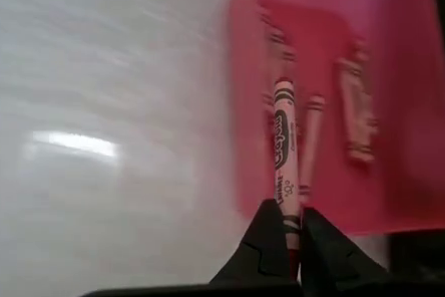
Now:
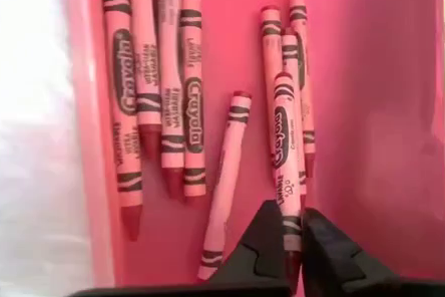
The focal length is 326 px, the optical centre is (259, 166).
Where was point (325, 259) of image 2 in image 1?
on the gripper
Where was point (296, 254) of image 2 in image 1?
on the gripper
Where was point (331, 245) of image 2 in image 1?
on the gripper
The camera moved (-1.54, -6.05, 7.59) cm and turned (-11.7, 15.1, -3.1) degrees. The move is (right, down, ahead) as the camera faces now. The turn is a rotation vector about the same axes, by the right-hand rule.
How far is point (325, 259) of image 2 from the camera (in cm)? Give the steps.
Match in image 1: it moves with the camera, so can't triangulate
Depth by eye ~ 7.1 cm
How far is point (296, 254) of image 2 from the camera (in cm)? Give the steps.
Match in image 1: it moves with the camera, so can't triangulate
Depth by eye ~ 9.3 cm
